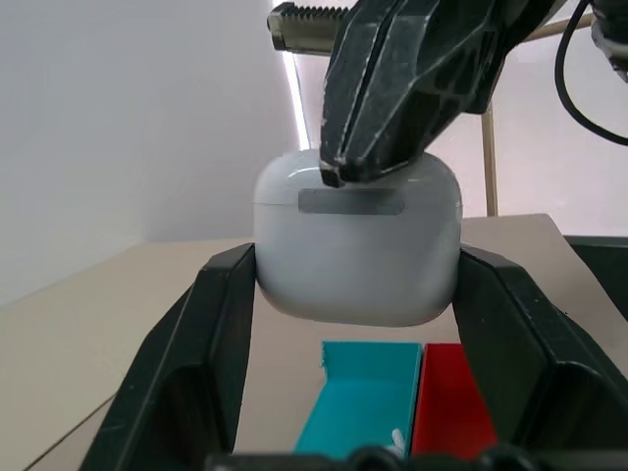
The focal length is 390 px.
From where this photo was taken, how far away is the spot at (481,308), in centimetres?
roughly 7.8 centimetres
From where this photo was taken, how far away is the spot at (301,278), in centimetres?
roughly 9.2 centimetres
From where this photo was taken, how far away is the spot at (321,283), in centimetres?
roughly 9.1 centimetres
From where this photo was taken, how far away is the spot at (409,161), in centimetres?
roughly 7.9 centimetres
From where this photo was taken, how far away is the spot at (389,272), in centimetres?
roughly 8.7 centimetres
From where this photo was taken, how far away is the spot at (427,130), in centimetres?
roughly 7.3 centimetres
